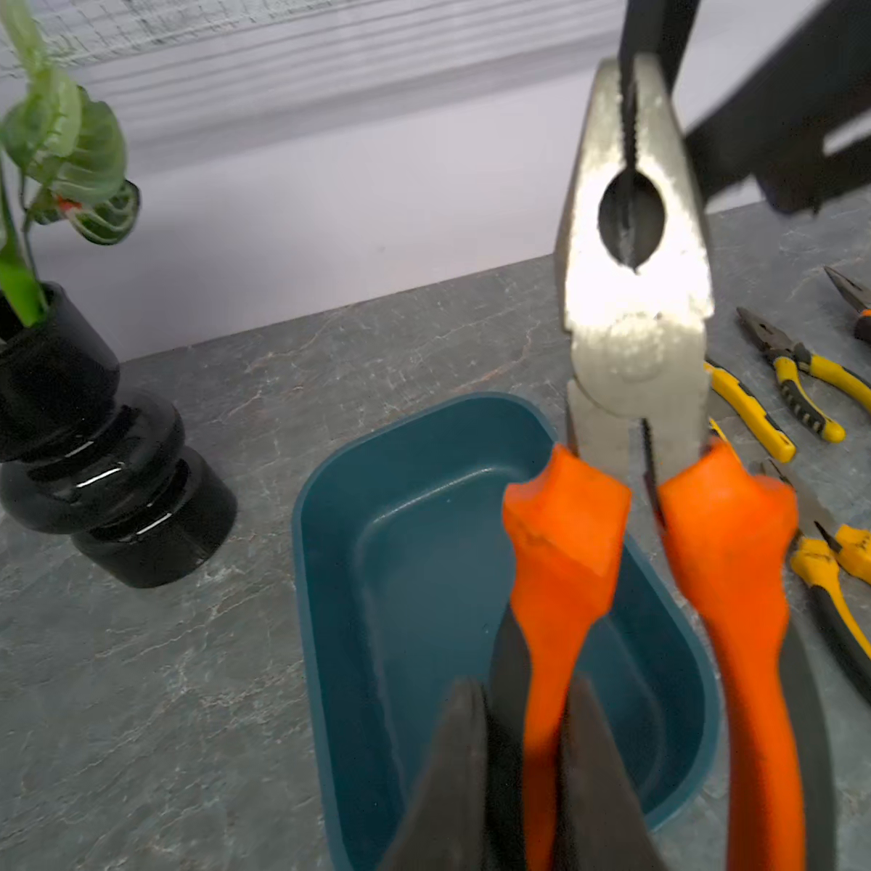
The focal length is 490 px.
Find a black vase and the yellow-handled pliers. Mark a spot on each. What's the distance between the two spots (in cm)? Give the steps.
Black vase: at (105, 479), depth ≈ 30.0 cm
Yellow-handled pliers: at (792, 358), depth ≈ 39.8 cm
Offset across the image ≈ 48.6 cm
Depth offset = 39.8 − 30.0 = 9.8 cm
Total distance = √(offset across the image² + depth offset²) = √(48.6² + 9.8²) = 49.6 cm
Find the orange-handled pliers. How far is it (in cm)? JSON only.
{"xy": [638, 295], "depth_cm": 7.4}
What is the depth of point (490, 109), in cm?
50.8
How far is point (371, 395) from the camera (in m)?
0.463
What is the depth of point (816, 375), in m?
0.393
